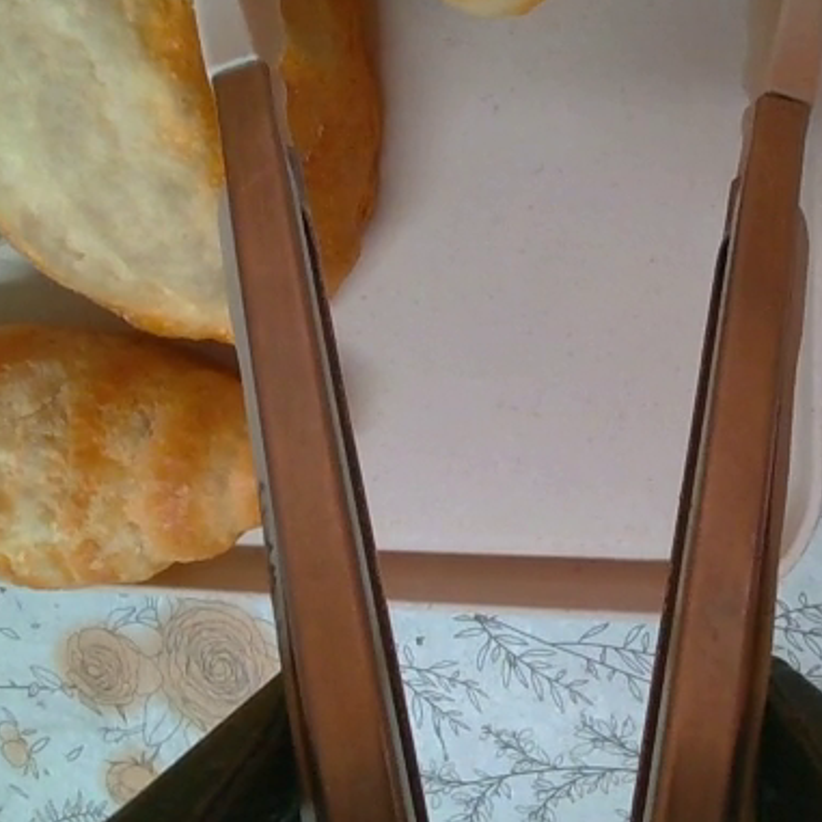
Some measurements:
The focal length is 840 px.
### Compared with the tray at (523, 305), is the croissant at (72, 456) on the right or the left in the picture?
Left.

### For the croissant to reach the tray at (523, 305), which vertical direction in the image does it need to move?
Up.

